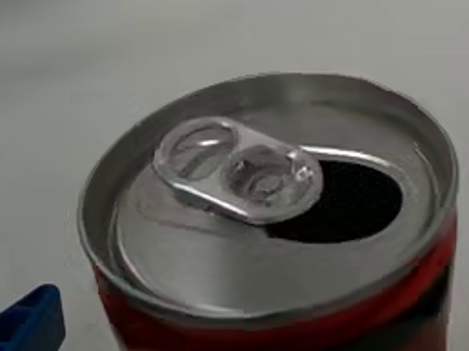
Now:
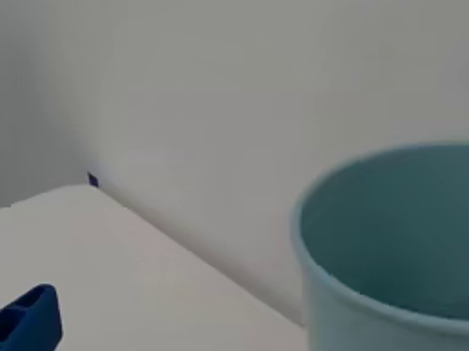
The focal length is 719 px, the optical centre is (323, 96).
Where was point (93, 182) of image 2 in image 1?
out of view
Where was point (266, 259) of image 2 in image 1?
out of view
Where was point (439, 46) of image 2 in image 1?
out of view
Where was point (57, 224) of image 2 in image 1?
out of view
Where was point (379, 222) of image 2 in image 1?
out of view
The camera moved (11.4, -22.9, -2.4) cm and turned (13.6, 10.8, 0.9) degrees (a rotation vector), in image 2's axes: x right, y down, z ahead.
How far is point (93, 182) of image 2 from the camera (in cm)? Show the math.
In image 1: out of view, so can't triangulate
Depth by eye: about 89.3 cm
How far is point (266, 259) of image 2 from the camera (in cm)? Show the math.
In image 1: out of view, so can't triangulate
Depth by eye: about 63.6 cm
